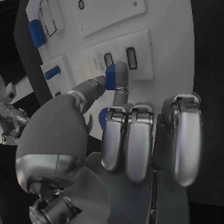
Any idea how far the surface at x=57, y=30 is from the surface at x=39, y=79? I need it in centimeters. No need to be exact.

approx 31 cm

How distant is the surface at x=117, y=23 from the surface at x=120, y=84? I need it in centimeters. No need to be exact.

roughly 7 cm

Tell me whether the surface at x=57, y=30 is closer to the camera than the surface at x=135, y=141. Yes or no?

no

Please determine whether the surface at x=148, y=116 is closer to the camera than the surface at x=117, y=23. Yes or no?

yes

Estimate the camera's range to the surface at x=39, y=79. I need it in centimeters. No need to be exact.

Roughly 38 cm.

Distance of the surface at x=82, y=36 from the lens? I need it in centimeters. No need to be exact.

15 cm, roughly.

